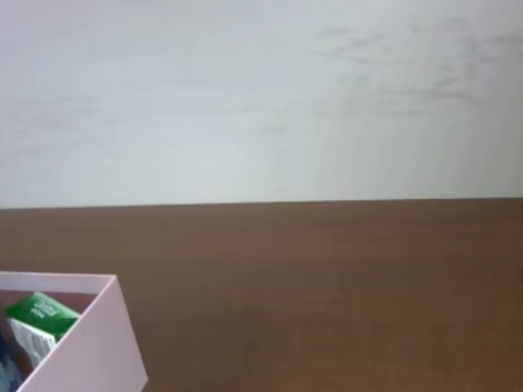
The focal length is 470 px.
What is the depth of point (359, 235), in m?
0.54
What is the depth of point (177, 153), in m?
0.61
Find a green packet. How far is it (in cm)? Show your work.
Location: (42, 319)
Endpoints: (18, 341), (54, 300)
Apparent size = √((54 − 18)² + (341 − 300)²) = 55 px
Actual size ≈ 3.1 cm
Distance from the camera = focal length × actual size ÷ apparent size = 470 × 3.1 ÷ 55 = 26.5 cm
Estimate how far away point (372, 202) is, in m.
0.62
